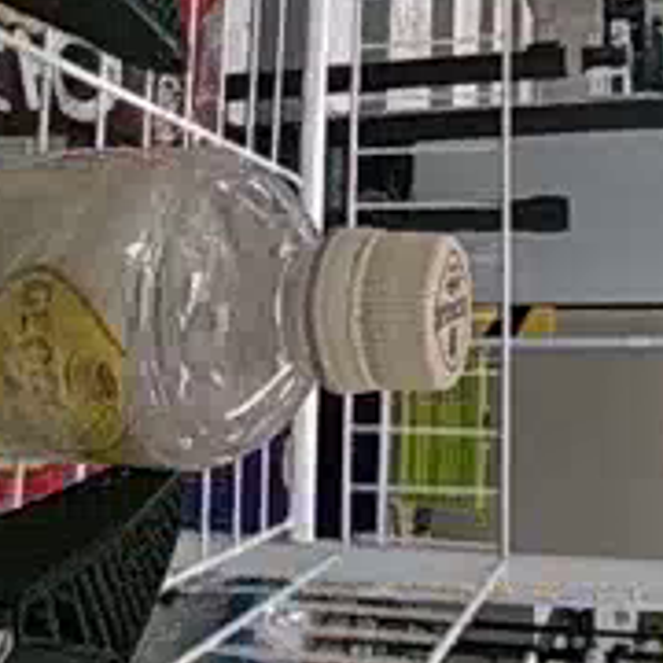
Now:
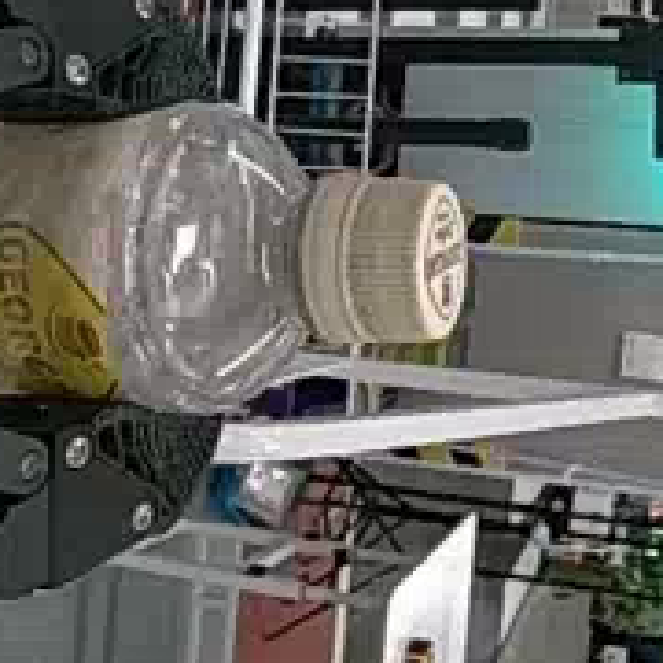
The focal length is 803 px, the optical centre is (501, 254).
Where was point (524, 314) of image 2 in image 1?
[563, 411]
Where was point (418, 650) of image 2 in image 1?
out of view
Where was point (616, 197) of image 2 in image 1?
[654, 274]
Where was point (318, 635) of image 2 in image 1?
out of view
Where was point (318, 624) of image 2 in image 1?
out of view
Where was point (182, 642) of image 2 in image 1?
out of view
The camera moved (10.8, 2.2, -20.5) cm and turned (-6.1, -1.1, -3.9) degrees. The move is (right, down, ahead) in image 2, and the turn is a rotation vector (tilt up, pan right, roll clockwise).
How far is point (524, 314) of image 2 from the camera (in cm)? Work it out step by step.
Same point in image 1: (563, 411)
Lens distortion: small
Without the rotation = (563, 411) rotated by (6.1, 1.1, 3.9) degrees = (570, 328)
Disparity in x = 570 − 524 = 46 px
Pixels from centre = 570 − 501 = 69 px
Depth = (focal length × move right − pixels from centre × move ahead) / disparity = (803 × 10.8 − 69 × (-20.5)) / 46 = (8672.4 − (-1414.5)) / 46 = 10086.9 / 46 = 219.3 cm
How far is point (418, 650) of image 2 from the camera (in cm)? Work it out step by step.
Same point in image 1: out of view, so can't triangulate
Estimated depth ≈ 141.5 cm
